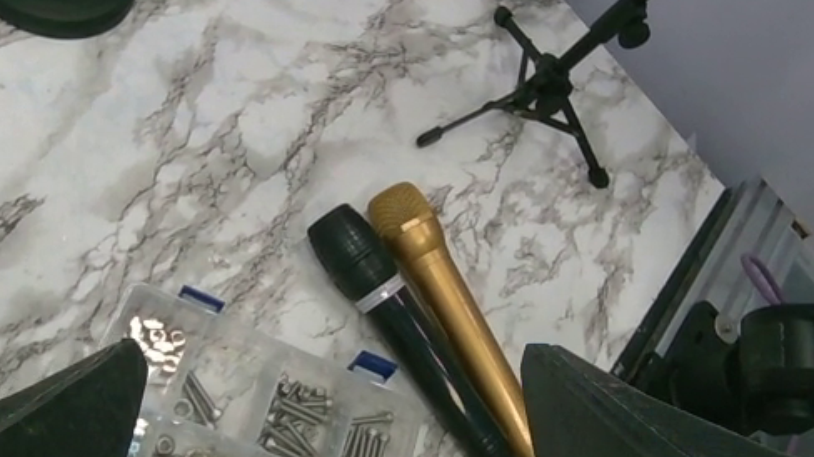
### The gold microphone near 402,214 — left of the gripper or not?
no

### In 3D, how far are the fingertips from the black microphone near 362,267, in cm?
28.9 cm

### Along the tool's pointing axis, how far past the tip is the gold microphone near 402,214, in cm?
24.8 cm

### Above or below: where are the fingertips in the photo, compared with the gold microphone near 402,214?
below

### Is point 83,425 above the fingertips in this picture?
no

